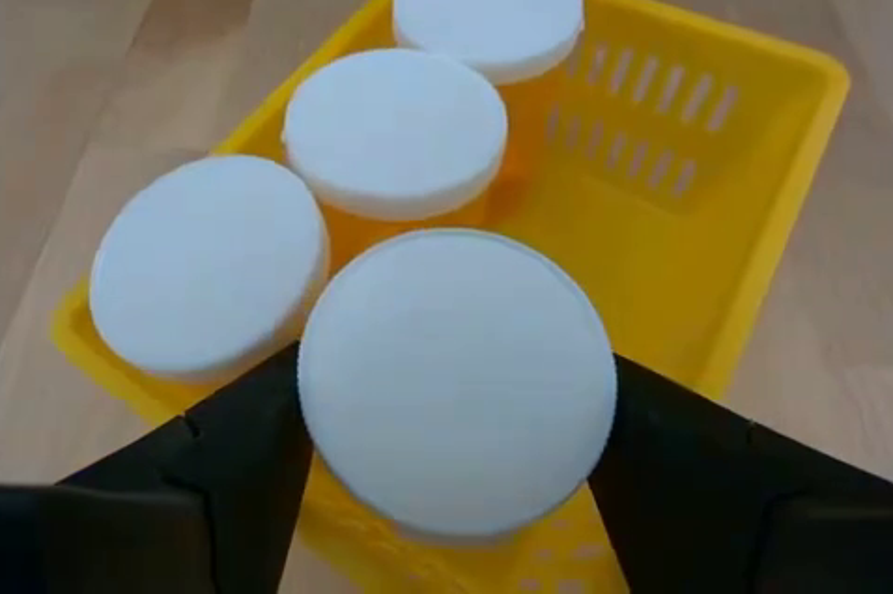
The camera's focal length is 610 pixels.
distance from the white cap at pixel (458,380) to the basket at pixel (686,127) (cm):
12
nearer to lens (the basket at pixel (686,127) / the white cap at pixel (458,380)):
white cap
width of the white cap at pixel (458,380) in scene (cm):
4
